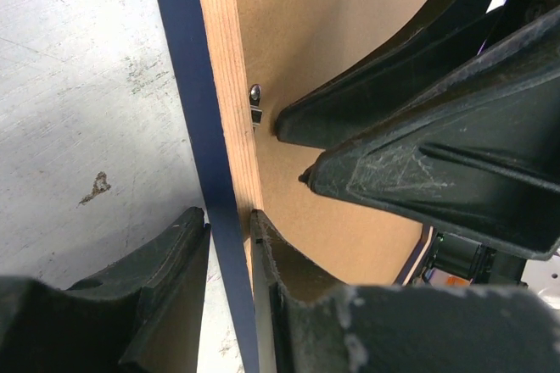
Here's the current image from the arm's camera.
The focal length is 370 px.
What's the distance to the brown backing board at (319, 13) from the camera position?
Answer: From the lens, the brown backing board at (319, 13) is about 16.7 centimetres away.
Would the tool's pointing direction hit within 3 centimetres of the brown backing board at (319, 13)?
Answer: Nope.
